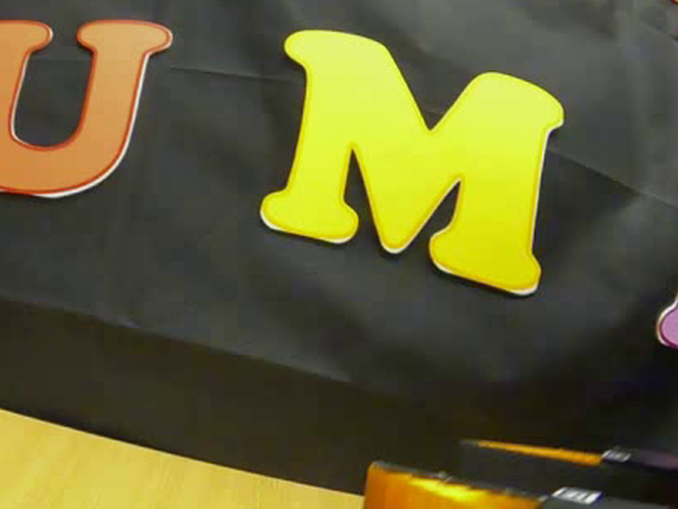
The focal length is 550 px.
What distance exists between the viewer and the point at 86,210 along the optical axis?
581mm

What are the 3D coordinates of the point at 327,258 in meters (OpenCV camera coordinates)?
(-0.013, 0.006, 0.618)

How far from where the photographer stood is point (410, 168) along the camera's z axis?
0.628 metres

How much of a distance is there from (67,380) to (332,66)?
0.556 metres

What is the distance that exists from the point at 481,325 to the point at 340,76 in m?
0.361

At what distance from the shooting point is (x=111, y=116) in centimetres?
59.1

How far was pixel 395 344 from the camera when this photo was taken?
62.6cm

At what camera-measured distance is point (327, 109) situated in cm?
62.0

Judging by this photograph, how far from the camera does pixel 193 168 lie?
604mm

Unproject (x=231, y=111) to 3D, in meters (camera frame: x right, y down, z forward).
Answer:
(-0.110, -0.193, 0.613)

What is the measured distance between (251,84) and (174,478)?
539mm

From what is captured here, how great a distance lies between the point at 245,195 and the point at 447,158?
24.9 centimetres

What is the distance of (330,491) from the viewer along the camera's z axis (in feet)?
2.070

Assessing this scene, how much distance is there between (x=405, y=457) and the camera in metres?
0.646

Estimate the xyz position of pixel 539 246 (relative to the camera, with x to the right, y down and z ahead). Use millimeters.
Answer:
(257, -25, 645)

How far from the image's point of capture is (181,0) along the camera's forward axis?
61.8 cm

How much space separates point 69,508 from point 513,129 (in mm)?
711

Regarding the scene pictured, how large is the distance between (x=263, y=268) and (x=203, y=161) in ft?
0.512
